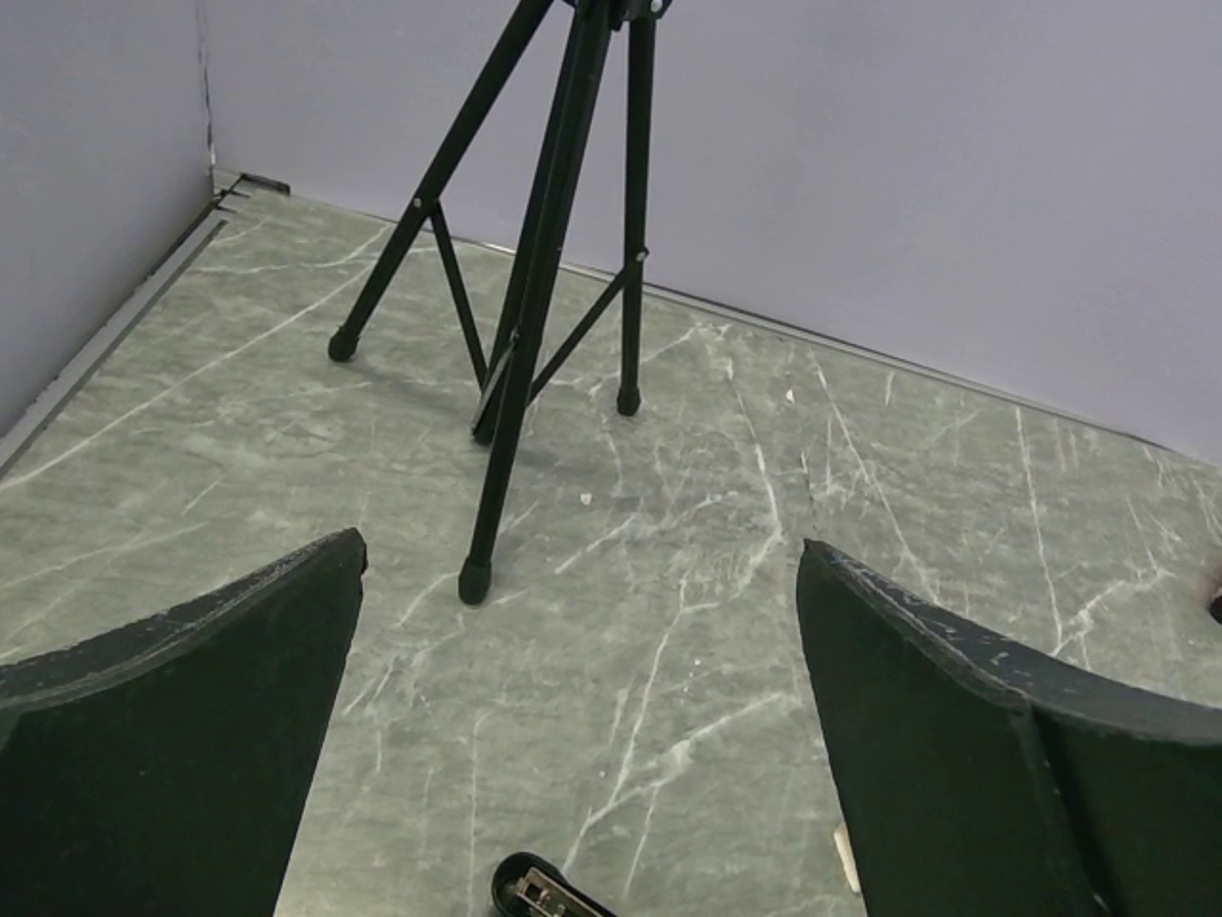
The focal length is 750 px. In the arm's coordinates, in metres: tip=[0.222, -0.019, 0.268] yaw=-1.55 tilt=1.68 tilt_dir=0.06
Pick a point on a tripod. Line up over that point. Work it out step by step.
Tripod: pixel (556, 251)
Going straight down, the gripper lands at: (413, 912)
Offset right in the image ~ -0.003 m
Offset up in the image ~ 0.233 m
Image right, in the arm's axes = (cos(yaw), sin(yaw)) = (cos(-1.55), sin(-1.55)) = (0.021, -1.000)
Image up, in the arm's axes = (-sin(yaw), cos(yaw)) = (1.000, 0.021)
Move = offset right * image right + offset up * image up = -0.003 * (0.021, -1.000) + 0.233 * (1.000, 0.021) = (0.233, 0.008) m
Target = tip + move = (0.222, -0.019) + (0.233, 0.008) = (0.455, -0.011) m
Length of the move = sqrt(0.233**2 + 0.008**2) = 0.233 m
Lined up before the move (within 0.02 m)? 0.233 >= 0.02, so no
